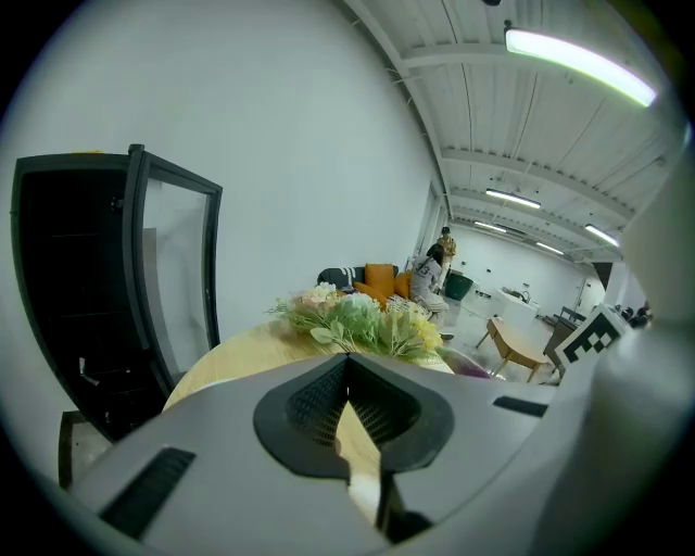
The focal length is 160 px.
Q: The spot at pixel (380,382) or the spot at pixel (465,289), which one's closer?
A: spot at pixel (380,382)
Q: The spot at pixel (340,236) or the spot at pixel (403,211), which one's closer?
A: spot at pixel (340,236)
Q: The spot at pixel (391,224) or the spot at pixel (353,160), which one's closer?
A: spot at pixel (353,160)
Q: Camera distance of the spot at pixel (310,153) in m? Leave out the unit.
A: 0.79
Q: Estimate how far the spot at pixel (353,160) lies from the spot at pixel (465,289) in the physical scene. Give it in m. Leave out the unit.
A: 4.09
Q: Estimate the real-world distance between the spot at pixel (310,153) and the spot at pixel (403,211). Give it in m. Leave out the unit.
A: 1.59
